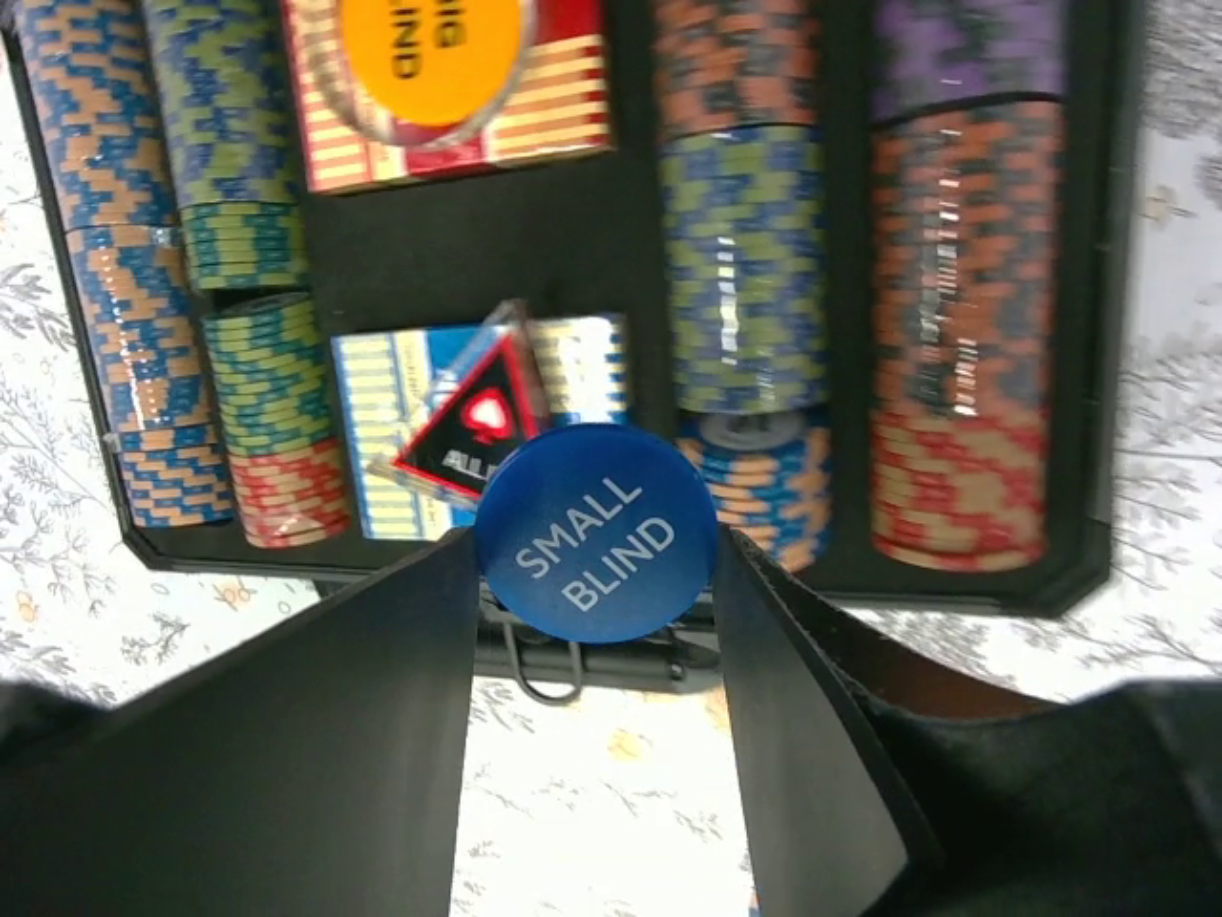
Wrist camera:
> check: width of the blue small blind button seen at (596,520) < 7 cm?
Yes.
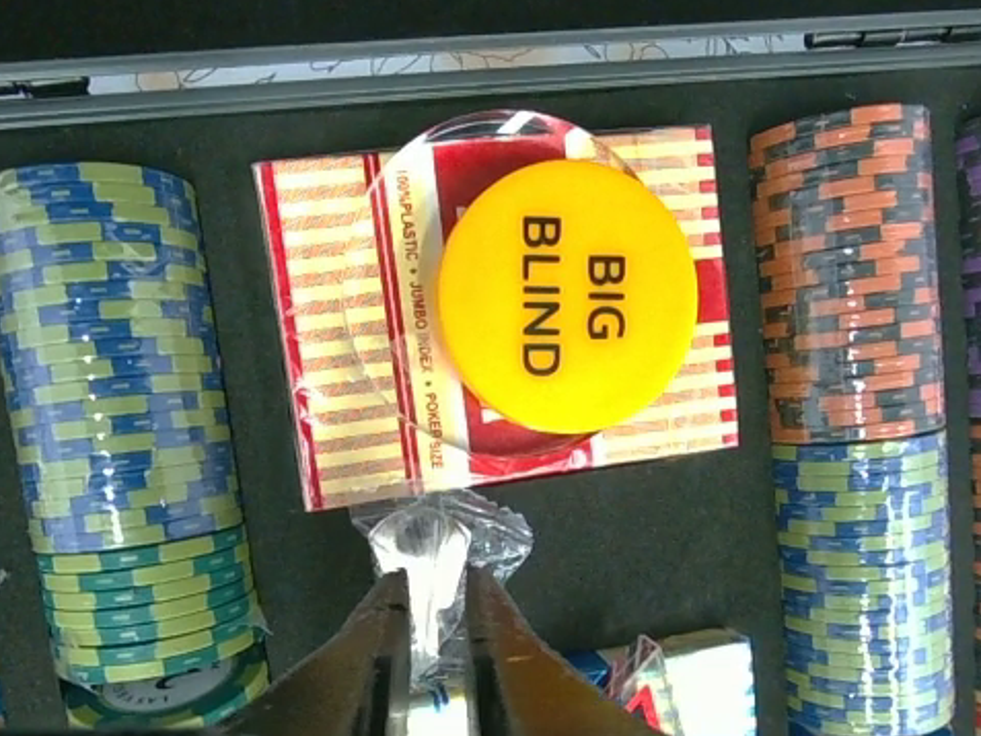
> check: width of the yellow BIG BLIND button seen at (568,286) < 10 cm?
Yes.
